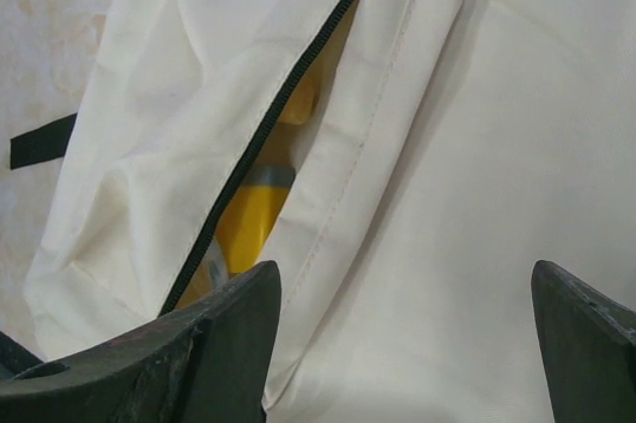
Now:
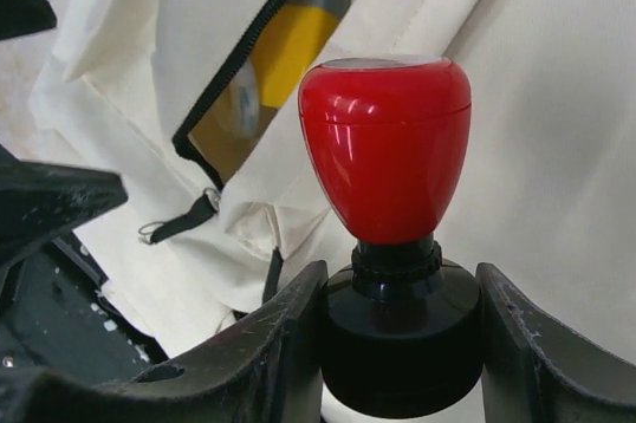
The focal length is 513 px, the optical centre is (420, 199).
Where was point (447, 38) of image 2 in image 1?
[377, 196]
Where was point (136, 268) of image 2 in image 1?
out of view
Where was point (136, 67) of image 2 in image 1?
[118, 251]
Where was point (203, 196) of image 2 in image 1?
hidden
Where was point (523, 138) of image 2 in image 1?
[455, 269]
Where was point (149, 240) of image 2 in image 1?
hidden
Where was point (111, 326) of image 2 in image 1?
out of view
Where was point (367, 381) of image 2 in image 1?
moved
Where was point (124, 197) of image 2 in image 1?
hidden
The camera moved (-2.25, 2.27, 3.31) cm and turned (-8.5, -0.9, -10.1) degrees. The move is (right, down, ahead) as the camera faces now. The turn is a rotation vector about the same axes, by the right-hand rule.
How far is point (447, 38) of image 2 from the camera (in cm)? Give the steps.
Match in image 1: (377, 196)
Lens distortion: small
Without the rotation = (377, 196) rotated by (8.5, 0.9, 10.1) degrees = (393, 113)
Disparity in y = 113 - 38 = 75 px
Pixels from centre = 113 - 199 = -86 px
Depth = (focal length * move down - pixels from centre * move ahead) / disparity = (513 * 2.27 - (-86) * 3.31) / 75 = (1164.51 - (-284.66)) / 75 = 1449.17 / 75 = 19.3 cm
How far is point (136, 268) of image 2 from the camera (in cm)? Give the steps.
Match in image 1: out of view, so can't triangulate
Depth: about 26.9 cm
